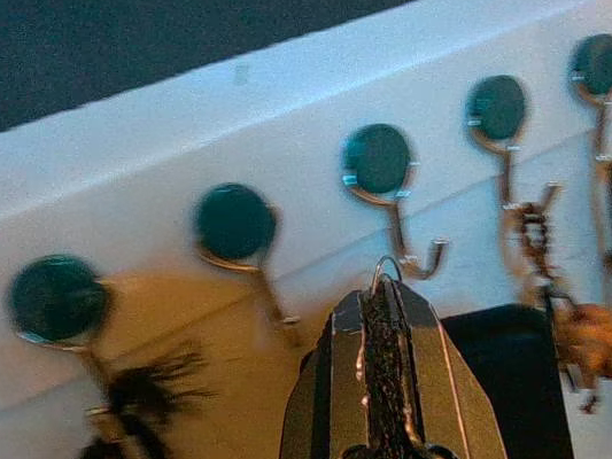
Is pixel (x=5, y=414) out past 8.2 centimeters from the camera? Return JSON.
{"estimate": true}
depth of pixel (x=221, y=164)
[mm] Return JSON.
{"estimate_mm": 114}
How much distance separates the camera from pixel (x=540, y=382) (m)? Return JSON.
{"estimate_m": 0.103}
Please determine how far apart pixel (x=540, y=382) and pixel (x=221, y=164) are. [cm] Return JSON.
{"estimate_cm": 9.0}
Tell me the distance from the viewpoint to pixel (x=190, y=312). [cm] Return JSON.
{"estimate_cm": 11.3}
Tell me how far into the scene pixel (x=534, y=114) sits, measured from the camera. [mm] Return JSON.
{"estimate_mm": 142}
